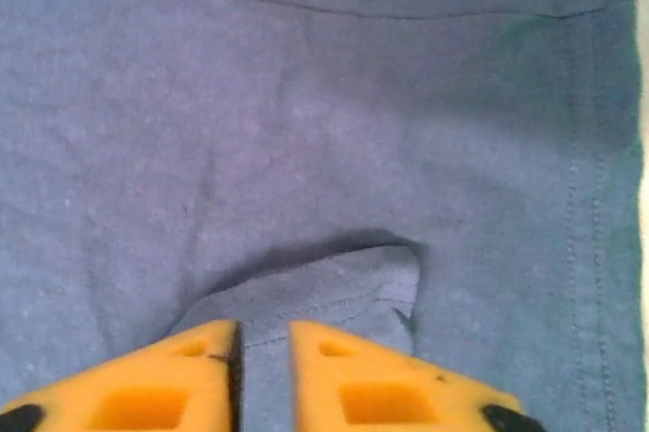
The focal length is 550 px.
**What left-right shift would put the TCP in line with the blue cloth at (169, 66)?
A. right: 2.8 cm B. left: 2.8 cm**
B. left: 2.8 cm

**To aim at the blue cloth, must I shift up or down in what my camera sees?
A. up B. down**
A. up

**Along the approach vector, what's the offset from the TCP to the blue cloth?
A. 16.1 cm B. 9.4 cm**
B. 9.4 cm

